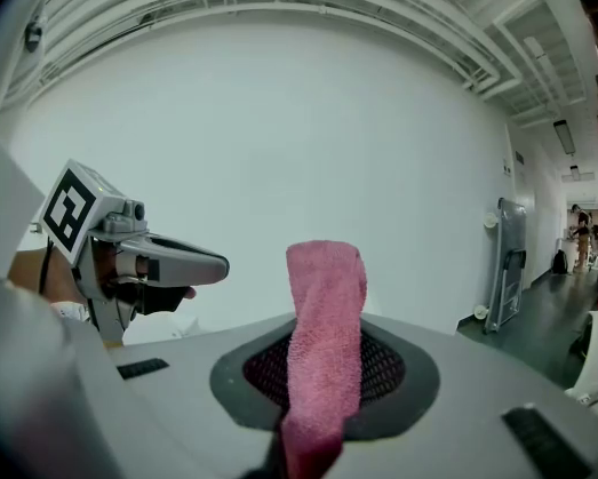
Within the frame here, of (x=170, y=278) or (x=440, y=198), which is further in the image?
(x=440, y=198)

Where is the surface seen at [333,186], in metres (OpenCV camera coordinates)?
(0.168, -0.264, 0.821)

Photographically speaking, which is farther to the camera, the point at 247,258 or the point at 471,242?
the point at 471,242

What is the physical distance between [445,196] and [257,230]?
1191 mm

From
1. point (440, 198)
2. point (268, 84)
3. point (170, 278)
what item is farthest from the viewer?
point (440, 198)

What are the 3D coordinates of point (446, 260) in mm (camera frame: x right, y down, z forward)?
(1005, 160, 926)

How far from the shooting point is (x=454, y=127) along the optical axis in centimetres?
82.9

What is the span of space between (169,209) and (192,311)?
51.9 cm

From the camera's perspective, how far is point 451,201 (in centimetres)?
88.6

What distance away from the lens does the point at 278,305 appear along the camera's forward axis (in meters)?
0.86

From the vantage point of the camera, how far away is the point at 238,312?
85.0 cm

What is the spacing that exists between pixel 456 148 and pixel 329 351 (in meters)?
1.56

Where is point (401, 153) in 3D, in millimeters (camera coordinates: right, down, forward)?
(596, -508, 828)

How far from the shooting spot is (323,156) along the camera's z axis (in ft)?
2.63

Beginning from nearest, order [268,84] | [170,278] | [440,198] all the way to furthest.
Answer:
[170,278]
[268,84]
[440,198]

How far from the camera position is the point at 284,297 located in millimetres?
860

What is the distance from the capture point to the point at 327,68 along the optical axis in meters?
0.74

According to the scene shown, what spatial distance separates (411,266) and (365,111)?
0.97 metres

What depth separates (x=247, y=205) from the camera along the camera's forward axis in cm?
80.1

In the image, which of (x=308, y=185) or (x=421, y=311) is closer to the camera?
(x=308, y=185)

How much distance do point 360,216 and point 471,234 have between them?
3.285 feet

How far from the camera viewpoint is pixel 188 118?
0.73 metres

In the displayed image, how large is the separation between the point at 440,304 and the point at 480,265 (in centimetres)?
55.5
